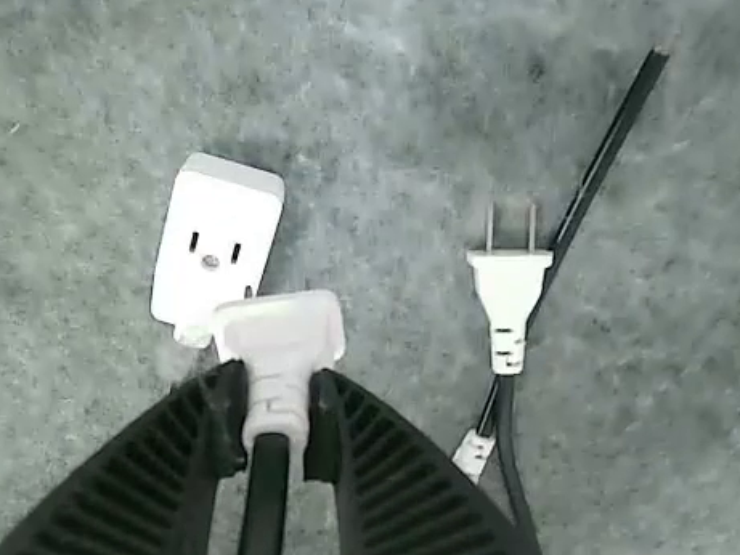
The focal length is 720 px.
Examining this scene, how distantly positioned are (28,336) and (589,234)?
0.182 metres

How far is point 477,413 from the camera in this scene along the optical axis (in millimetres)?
250

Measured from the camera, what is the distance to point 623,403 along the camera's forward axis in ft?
0.824

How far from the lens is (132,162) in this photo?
0.212m

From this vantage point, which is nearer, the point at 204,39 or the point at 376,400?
the point at 376,400

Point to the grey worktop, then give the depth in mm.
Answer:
(42, 130), 208 mm

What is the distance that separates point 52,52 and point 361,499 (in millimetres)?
163

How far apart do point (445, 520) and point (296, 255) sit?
14.0cm

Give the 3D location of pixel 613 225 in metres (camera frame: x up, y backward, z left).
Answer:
(0.016, -0.227, -0.075)

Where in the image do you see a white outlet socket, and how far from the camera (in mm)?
(214,246), 202 mm

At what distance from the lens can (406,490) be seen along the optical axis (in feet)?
0.331

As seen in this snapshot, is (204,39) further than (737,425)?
No

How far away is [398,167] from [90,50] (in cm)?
9.4

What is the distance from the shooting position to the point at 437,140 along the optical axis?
0.701 ft

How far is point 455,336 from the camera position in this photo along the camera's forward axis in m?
0.238

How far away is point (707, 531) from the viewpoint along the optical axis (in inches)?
10.77

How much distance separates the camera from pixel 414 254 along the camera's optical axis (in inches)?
8.94

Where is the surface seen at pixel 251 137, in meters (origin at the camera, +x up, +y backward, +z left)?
(0.041, -0.211, 0.035)

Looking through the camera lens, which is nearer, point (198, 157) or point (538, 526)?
point (198, 157)
